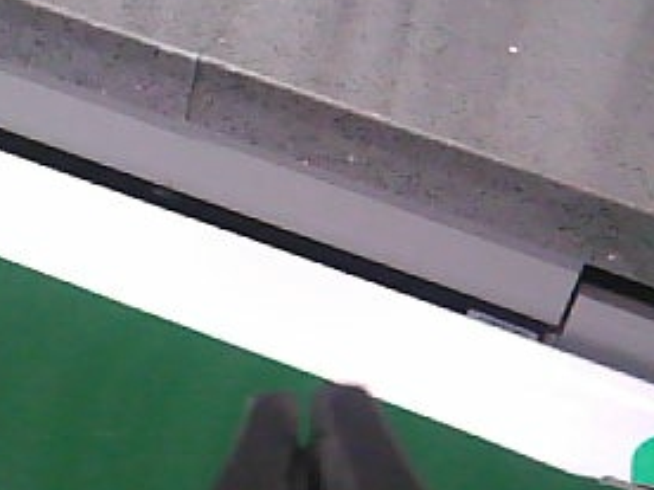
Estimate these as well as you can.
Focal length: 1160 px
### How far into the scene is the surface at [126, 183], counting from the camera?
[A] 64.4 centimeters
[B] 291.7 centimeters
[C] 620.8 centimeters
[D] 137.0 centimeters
A

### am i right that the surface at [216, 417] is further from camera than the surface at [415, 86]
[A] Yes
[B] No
B

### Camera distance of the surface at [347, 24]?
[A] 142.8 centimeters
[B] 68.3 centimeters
B

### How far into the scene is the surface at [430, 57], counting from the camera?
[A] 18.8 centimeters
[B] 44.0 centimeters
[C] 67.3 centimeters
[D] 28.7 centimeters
C

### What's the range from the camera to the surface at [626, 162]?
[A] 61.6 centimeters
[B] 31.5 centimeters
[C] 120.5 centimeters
A

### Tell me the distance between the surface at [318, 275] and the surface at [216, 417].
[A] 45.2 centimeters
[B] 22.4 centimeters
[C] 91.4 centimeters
B

